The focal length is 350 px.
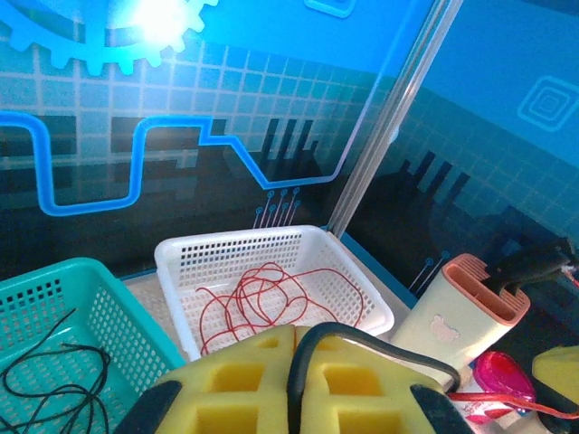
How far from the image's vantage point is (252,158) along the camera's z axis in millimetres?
653

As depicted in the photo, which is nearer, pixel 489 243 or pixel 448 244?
pixel 489 243

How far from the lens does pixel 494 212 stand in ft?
2.25

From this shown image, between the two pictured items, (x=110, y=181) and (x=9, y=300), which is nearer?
(x=9, y=300)

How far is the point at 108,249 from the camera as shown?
57.5cm

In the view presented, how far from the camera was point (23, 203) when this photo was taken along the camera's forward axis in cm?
44.9

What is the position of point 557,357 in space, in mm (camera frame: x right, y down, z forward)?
(208, 109, 270)

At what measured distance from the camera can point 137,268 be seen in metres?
0.64

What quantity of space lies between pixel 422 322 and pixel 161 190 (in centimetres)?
49.8

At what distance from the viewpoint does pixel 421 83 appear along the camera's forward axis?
0.75m

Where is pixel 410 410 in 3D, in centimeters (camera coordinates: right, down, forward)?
(1.9, 3.1, 5.6)

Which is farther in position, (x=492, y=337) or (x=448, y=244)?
(x=448, y=244)

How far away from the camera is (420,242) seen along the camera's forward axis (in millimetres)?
816

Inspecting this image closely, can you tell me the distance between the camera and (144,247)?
24.43 inches

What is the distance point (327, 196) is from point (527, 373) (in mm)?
559

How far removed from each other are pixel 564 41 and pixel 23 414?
92.5 centimetres

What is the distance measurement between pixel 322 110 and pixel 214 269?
0.37 m
